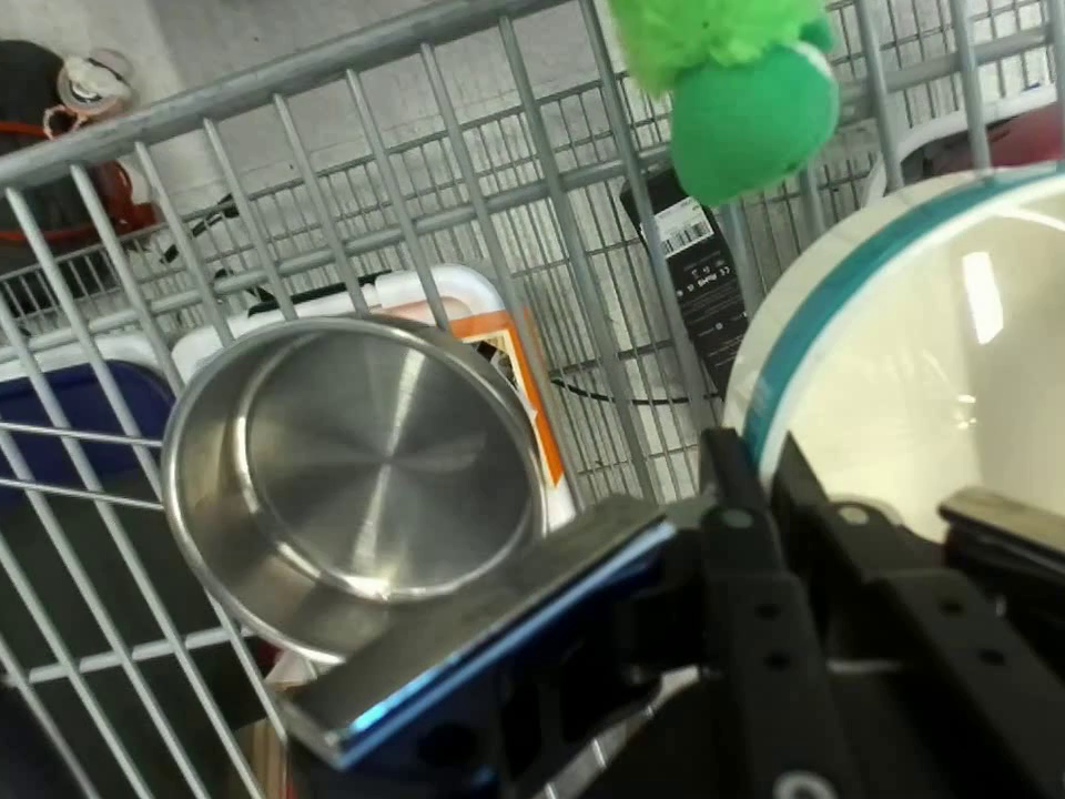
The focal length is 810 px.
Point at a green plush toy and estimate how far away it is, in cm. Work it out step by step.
Position in the image: (728, 53)
Endpoints: (671, 100), (827, 52)
Apparent span = sqrt((827 - 671)^2 + (100 - 52)^2) = 163 px
True span ≈ 3.6 cm
Distance = focal length * true span / apparent span = 810 * 3.6 / 163 = 17.9 cm
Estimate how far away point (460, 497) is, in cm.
23.3
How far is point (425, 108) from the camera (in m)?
0.923
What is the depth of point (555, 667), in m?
0.107
